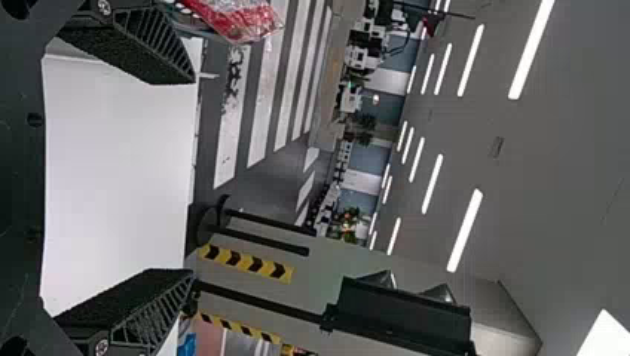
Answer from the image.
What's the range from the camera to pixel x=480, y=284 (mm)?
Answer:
2963 mm
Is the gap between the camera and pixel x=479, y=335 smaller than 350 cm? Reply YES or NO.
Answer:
YES
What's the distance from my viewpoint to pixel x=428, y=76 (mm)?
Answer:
9902 mm
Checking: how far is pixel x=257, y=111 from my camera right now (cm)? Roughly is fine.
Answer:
326 cm
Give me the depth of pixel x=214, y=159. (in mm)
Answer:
2567 mm
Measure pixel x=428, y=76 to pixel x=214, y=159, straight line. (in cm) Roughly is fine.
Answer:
900 cm
